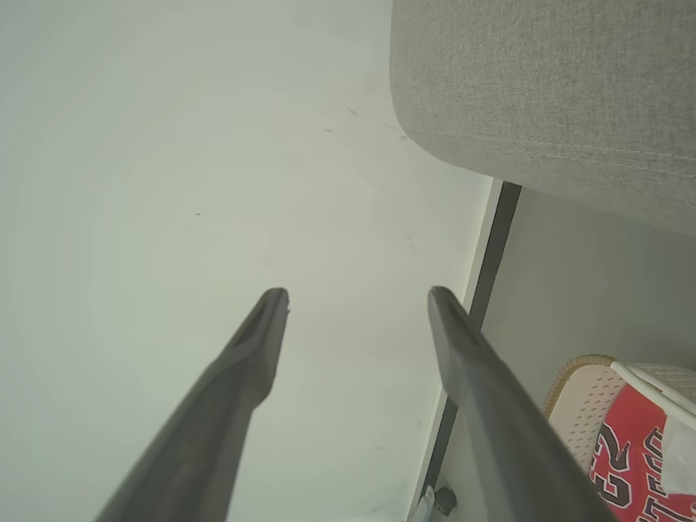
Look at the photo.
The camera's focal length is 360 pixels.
From where the picture was taken, point 614,486 is about 15 inches away.
Point 183,96 has a depth from the camera of 20 inches.
Point 325,466 is more remote from the camera than the clothing near 632,465 by 20 inches.
Taking depth into account, point 339,342 and the clothing near 632,465 are 20 inches apart.
